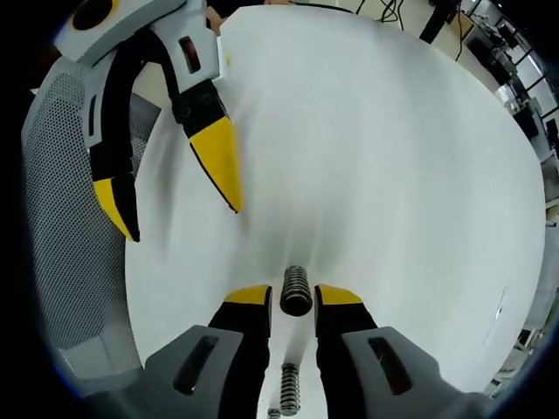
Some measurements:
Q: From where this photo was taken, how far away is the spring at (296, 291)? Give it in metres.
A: 0.097 m
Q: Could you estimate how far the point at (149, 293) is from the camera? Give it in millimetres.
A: 132 mm
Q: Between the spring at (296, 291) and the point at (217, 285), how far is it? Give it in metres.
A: 0.072 m
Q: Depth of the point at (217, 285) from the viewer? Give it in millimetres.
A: 131 mm
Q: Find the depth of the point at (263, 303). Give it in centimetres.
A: 8.3 cm
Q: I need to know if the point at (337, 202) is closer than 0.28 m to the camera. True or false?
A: true
